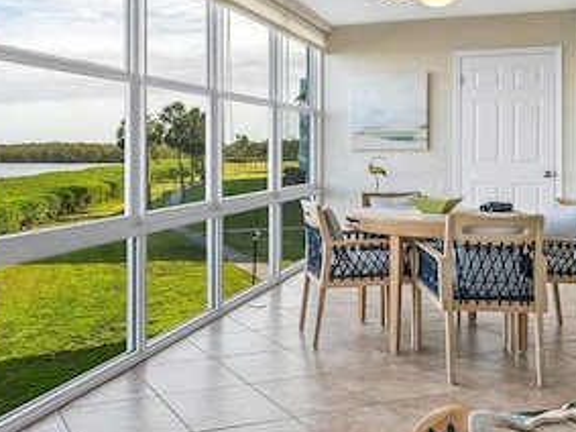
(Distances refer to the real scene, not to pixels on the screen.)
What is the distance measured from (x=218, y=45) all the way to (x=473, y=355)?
247 cm

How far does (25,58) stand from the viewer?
9.23ft

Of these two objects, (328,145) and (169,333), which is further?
(328,145)

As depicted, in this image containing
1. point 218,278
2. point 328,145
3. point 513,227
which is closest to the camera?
point 513,227

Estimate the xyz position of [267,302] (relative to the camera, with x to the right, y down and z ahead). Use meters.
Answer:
(-0.17, 0.63, 5.40)

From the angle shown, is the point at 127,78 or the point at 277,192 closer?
the point at 127,78

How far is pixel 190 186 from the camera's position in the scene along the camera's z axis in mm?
4527

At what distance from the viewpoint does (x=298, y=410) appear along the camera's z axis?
3197 millimetres

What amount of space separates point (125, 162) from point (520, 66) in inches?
173

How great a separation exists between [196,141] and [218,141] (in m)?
0.24

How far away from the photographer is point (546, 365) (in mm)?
3989

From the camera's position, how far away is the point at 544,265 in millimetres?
3730

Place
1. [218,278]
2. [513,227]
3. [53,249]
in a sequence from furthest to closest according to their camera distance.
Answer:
[218,278], [513,227], [53,249]

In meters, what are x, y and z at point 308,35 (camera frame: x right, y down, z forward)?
(0.17, -1.65, 6.47)

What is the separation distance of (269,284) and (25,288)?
279cm

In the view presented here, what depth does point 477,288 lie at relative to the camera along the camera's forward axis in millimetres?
3791

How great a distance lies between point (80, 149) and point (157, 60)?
0.89 meters

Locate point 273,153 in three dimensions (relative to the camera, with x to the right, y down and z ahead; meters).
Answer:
(-0.14, -0.53, 5.99)

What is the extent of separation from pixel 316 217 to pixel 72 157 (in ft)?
5.05

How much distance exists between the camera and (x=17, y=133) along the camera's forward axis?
2.88m

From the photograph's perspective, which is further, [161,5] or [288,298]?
[288,298]

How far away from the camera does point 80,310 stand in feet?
12.5

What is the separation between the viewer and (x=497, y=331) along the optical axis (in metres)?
4.74
